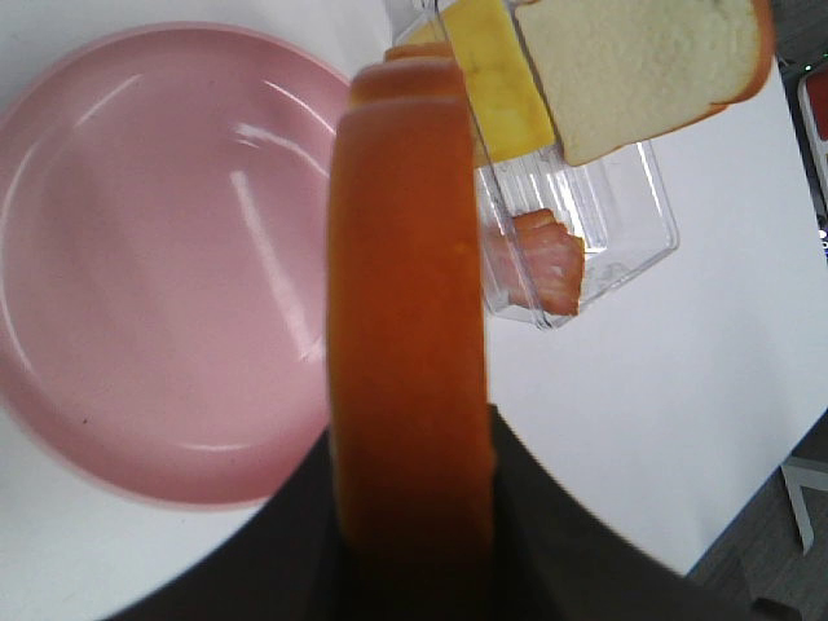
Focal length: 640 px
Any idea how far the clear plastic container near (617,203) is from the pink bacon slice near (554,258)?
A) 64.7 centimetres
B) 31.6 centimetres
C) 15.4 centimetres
C
